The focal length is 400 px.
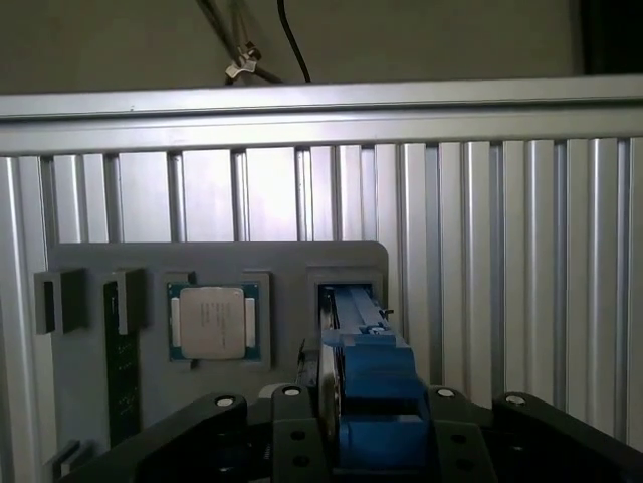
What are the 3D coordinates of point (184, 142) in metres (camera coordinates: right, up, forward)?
(-0.083, 0.064, 0.242)

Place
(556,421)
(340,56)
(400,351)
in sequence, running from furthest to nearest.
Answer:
(340,56)
(400,351)
(556,421)

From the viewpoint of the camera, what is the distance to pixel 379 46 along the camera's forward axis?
102.1 cm

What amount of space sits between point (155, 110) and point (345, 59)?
2.923 feet

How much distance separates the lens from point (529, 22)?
1.032 metres

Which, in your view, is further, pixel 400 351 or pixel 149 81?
pixel 149 81

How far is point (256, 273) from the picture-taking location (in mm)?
231

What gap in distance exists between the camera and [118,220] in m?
0.247

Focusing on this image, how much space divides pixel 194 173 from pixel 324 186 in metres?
0.080

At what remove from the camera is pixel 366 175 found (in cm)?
24.6

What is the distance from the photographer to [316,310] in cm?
22.4

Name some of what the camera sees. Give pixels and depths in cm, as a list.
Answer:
- green memory strip (124, 367): 22.8 cm

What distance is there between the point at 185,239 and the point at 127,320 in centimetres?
5.8

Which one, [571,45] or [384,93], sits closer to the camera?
[384,93]

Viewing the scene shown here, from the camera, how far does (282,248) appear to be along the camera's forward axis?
0.237 metres

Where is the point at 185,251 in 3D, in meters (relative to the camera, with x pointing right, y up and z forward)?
(-0.080, -0.002, 0.236)

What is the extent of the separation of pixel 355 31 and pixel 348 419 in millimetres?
1099

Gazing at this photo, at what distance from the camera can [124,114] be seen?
241mm
